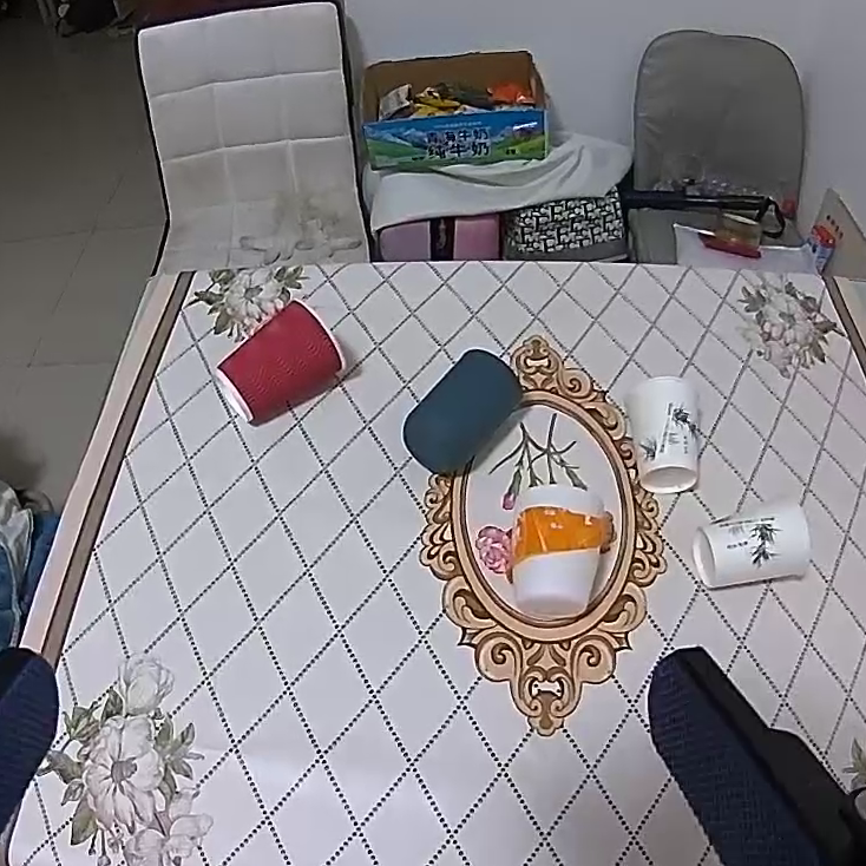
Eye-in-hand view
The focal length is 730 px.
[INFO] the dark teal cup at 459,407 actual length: 124 mm.
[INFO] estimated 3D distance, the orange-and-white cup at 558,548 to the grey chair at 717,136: 1236 mm.
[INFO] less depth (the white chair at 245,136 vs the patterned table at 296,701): The patterned table.
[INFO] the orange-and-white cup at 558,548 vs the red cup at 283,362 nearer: The orange-and-white cup.
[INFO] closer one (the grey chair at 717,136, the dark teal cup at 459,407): The dark teal cup.
